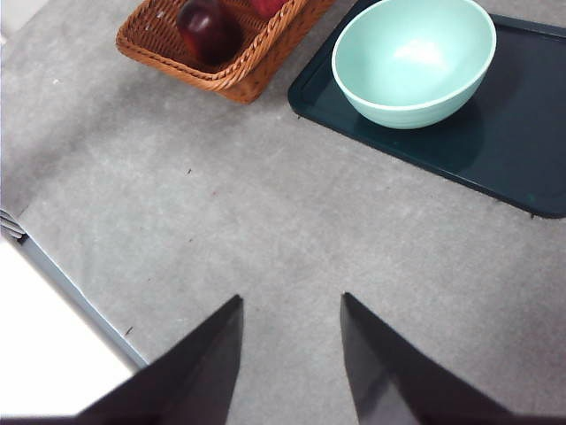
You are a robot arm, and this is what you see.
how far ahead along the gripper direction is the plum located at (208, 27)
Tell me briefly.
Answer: 33.5 centimetres along the approach axis.
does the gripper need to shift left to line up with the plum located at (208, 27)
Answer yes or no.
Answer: yes
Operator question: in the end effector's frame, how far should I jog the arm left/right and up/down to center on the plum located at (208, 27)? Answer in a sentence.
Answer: Go 8.2 centimetres left and 9.9 centimetres up.
